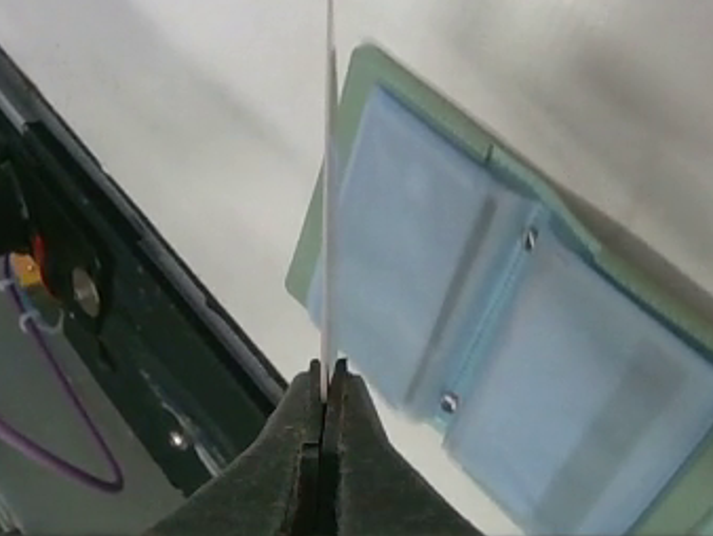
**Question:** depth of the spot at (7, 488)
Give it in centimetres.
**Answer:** 82.3 cm

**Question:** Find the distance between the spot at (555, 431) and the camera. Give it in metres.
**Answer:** 0.233 m

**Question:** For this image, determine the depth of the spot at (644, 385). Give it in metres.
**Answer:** 0.206 m

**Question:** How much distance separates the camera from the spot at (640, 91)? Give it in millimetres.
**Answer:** 193 mm

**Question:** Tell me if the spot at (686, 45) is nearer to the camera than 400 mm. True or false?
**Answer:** true

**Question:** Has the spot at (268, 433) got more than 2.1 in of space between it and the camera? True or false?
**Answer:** true

